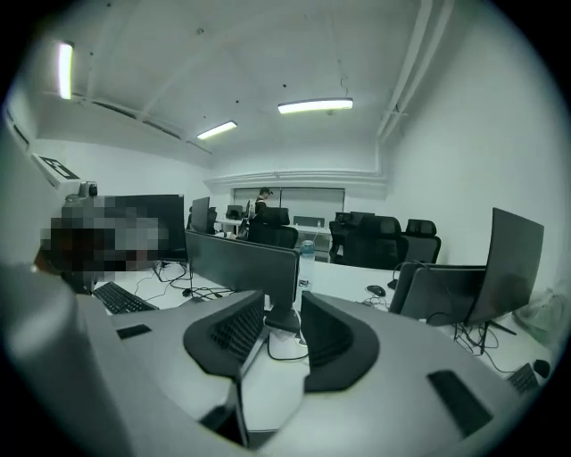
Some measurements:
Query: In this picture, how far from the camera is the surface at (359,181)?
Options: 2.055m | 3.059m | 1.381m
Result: 3.059m
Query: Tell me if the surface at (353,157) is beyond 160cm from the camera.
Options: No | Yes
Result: Yes
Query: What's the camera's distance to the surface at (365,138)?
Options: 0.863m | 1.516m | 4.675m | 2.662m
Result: 2.662m
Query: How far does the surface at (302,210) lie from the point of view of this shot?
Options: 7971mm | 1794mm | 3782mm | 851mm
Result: 3782mm
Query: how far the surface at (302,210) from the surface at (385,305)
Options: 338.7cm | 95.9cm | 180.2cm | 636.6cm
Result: 338.7cm
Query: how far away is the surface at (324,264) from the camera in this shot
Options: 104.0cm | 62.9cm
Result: 104.0cm
